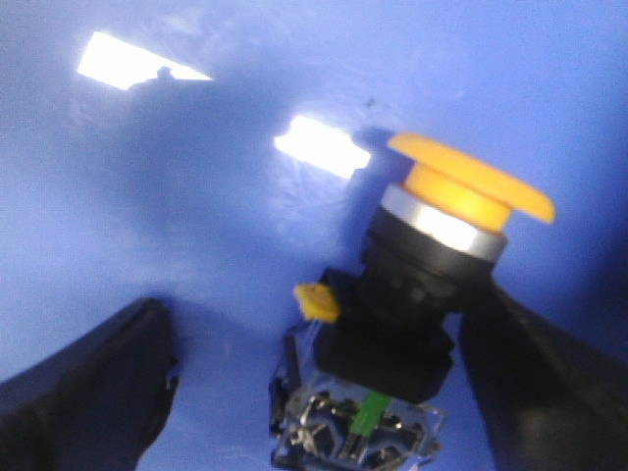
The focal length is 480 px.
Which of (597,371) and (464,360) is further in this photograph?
(464,360)

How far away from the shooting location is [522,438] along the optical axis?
0.302 ft

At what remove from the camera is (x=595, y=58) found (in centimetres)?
12.8

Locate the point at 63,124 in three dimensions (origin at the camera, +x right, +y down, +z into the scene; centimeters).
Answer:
(-5.6, -2.0, 10.9)

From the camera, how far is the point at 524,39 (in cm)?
12.4

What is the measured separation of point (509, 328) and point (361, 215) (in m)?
0.044

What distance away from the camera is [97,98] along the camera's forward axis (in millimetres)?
109

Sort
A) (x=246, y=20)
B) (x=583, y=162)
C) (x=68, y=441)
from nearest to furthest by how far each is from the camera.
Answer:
(x=68, y=441), (x=246, y=20), (x=583, y=162)

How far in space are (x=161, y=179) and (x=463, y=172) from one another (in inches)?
2.71

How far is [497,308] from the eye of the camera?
4.06 inches

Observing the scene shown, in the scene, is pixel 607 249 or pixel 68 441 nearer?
pixel 68 441

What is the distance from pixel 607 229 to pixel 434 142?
7.1 centimetres

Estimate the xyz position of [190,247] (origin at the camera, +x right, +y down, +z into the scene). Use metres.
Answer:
(-0.031, 0.008, 0.119)

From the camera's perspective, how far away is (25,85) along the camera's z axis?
10.6 cm

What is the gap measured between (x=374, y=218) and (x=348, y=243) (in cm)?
1.6

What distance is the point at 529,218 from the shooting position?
0.133m

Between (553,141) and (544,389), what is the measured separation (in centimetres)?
7.2

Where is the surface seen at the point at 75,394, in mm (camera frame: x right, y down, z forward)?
(-38, 29, 78)

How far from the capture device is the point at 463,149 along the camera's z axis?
12.6 centimetres

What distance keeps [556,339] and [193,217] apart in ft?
0.269

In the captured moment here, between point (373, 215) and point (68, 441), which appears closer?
point (68, 441)

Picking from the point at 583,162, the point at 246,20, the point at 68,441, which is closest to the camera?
the point at 68,441

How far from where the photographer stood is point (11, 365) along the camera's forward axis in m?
0.116
